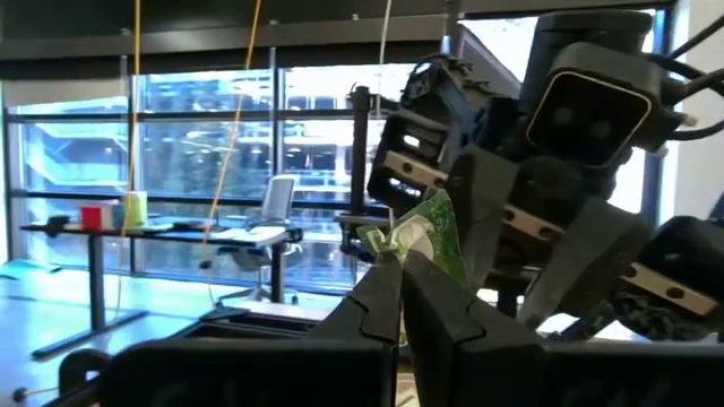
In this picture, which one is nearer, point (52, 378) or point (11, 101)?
point (52, 378)

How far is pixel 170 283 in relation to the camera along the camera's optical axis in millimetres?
3628

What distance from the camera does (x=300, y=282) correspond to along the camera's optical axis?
3.315m

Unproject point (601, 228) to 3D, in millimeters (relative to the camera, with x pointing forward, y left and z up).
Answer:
(168, -110, -10)

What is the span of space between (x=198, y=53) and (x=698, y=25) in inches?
149.87

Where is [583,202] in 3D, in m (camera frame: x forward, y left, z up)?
(0.192, -0.115, 0.002)

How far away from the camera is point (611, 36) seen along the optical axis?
0.187 metres

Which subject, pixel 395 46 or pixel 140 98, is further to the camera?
pixel 140 98

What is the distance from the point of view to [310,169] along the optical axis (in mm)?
3350

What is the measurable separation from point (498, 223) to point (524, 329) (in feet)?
0.394

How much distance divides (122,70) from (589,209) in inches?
170.45

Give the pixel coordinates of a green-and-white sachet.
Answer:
(424, 231)

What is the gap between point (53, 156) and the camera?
3.772 meters

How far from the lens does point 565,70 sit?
171 millimetres

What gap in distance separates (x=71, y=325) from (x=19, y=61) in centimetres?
283.1

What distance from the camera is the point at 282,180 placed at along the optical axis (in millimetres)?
3111

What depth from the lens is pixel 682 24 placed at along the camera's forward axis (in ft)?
7.570

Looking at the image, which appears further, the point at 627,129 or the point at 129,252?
the point at 129,252
